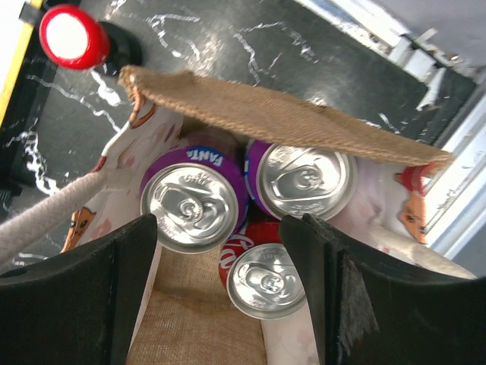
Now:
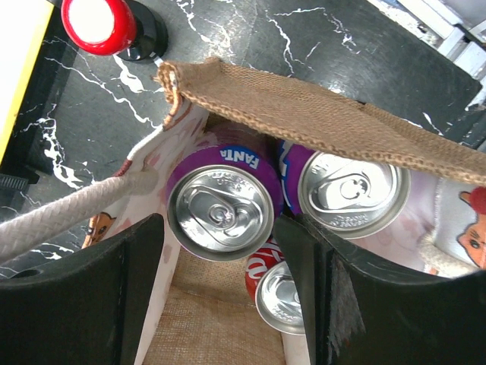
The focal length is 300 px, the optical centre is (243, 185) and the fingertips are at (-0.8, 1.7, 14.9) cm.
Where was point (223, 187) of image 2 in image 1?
[190, 184]
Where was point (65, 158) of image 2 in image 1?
[47, 170]
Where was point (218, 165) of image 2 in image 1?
[184, 164]
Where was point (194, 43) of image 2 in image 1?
[166, 58]
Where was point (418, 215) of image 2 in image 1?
[369, 201]
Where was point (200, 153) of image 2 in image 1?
[169, 154]
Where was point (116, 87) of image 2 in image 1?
[94, 101]
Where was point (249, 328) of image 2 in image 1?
[230, 324]
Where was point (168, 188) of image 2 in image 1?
[142, 187]
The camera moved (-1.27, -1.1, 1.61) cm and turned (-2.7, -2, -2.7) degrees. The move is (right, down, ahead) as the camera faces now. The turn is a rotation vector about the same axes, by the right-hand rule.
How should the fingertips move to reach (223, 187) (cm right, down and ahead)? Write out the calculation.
In image 1: (190, 184)
Lens distortion: small
Without the rotation = (190, 184) rotated by (2.7, 2, 2.7) degrees = (201, 168)
Shift in x = 201 - 223 = -22 px
Pixels from centre = 201 - 243 = -42 px
Depth = (focal length * move right - pixels from centre * move ahead) / shift = (300 * (-1.27) - (-42) * 1.61) / (-22) = (-381 - (-67.62)) / (-22) = -313.38 / (-22) = 14.2 cm
Right of the camera = (x - centre x) * depth / focal length = (223 - 243) * 14.2 / 300 = -0.9 cm
Down from the camera = (y - centre y) * depth / focal length = (187 - 185) * 14.2 / 300 = 0.1 cm
From the fingertips = (right, down, depth) - fingertips = (-0.9, 0.1, 14.2) - (-0.8, 1.7, 14.9) = (-0.1, -1.6, -0.7) cm
Between the fingers? maybe
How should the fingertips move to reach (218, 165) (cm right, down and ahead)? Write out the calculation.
In image 1: (184, 164)
Lens distortion: small
Without the rotation = (184, 164) rotated by (2.7, 2, 2.7) degrees = (196, 147)
Shift in x = 196 - 218 = -22 px
Pixels from centre = 196 - 243 = -47 px
Depth = (focal length * move right - pixels from centre * move ahead) / shift = (300 * (-1.27) - (-47) * 1.61) / (-22) = (-381 - (-75.67)) / (-22) = -305.33 / (-22) = 13.9 cm
Right of the camera = (x - centre x) * depth / focal length = (218 - 243) * 13.9 / 300 = -1.2 cm
Down from the camera = (y - centre y) * depth / focal length = (165 - 185) * 13.9 / 300 = -0.9 cm
From the fingertips = (right, down, depth) - fingertips = (-1.2, -0.9, 13.9) - (-0.8, 1.7, 14.9) = (-0.4, -2.6, -1.0) cm
Between the fingers? no
